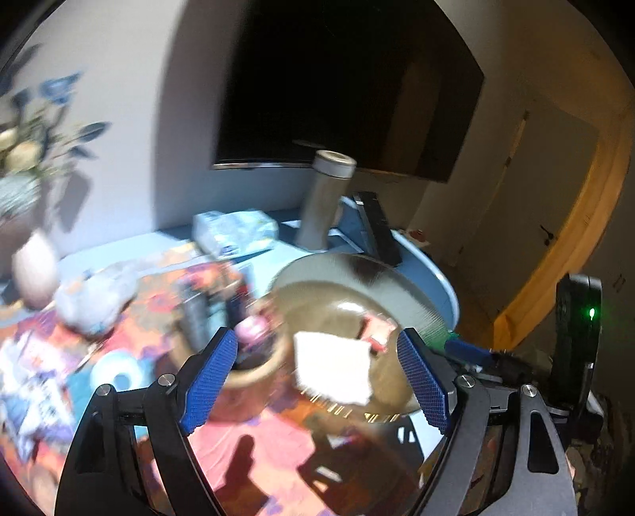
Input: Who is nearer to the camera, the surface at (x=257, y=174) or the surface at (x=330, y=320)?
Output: The surface at (x=330, y=320)
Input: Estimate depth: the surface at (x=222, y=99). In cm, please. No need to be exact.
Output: 27 cm
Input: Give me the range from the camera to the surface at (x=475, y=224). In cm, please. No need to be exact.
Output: 209 cm
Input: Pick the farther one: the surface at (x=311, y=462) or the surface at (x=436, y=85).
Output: The surface at (x=436, y=85)
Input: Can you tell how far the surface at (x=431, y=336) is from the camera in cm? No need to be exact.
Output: 35 cm
